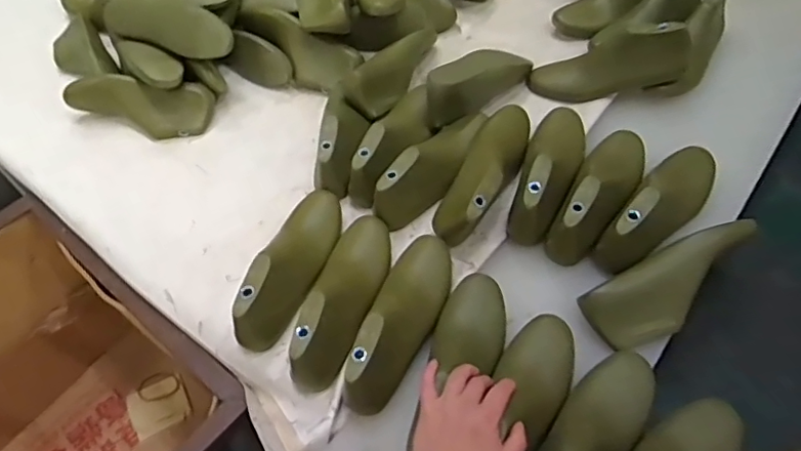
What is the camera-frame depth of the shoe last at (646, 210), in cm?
75.9
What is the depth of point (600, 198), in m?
0.720
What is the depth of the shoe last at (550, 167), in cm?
78.7
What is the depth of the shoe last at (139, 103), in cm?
95.1
